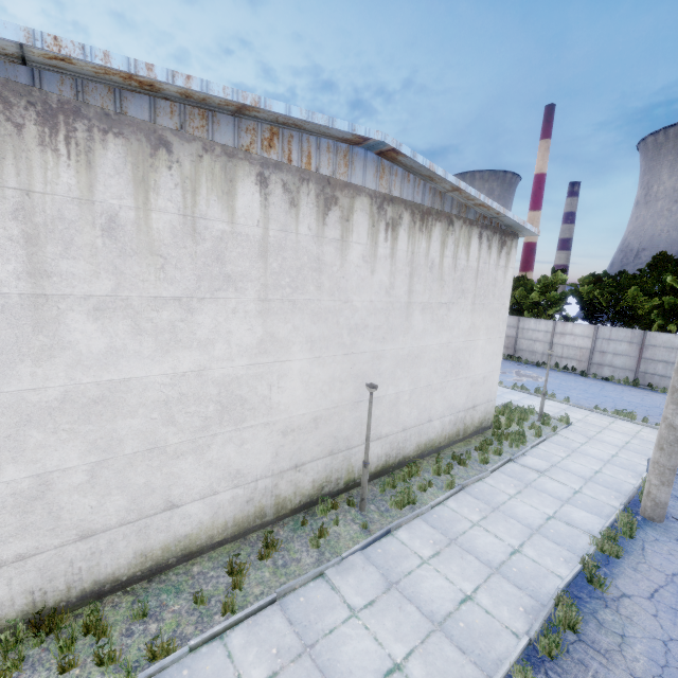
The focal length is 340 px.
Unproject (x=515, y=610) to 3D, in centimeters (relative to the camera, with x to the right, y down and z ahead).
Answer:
(323, 498, 621)

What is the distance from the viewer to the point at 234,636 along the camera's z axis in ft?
18.0

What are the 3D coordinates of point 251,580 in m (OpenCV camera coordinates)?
(-1.68, 4.63, 6.52)

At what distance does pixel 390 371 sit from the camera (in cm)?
975

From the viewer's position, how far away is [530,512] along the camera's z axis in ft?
29.7

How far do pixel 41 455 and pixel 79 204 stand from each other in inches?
148

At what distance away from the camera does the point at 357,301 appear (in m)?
8.53

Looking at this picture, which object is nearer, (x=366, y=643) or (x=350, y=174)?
(x=366, y=643)

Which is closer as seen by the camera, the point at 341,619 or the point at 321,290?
the point at 341,619

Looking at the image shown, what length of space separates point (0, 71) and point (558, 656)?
37.9ft

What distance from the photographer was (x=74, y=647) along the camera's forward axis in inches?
198

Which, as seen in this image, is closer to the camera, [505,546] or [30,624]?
[30,624]

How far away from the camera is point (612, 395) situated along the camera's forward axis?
20438 mm

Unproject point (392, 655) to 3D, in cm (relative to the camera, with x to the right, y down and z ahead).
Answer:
(84, 498, 534)

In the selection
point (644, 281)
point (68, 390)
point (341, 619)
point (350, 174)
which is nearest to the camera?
point (68, 390)

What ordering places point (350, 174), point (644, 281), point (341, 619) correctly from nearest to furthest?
point (341, 619) < point (350, 174) < point (644, 281)

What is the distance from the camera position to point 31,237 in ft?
15.3

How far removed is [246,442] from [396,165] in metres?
7.56

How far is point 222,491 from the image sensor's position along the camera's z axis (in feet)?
23.2

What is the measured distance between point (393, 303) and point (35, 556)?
864cm

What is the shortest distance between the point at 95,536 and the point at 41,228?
4.99m

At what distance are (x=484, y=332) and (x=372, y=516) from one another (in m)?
7.84

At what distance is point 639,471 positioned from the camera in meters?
11.5
